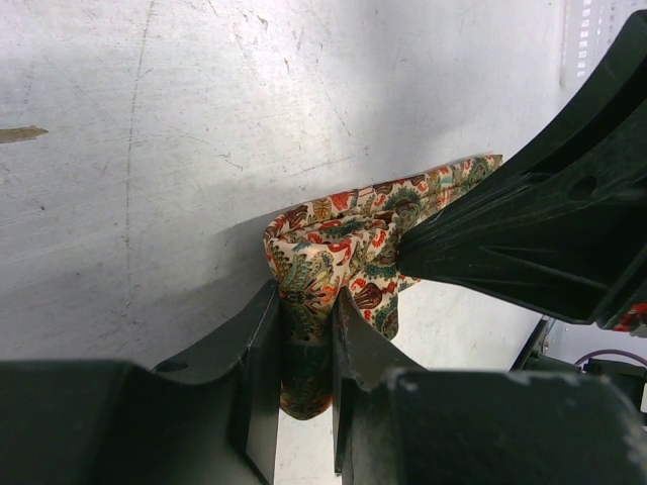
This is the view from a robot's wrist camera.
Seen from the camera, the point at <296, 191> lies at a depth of 0.169 metres.
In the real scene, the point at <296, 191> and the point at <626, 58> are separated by 0.121 metres, point to point.
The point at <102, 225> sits 0.112 metres from the camera.
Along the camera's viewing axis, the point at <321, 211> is 0.170 metres out.
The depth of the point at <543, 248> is 0.152 metres.
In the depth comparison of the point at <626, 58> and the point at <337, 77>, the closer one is the point at <626, 58>.
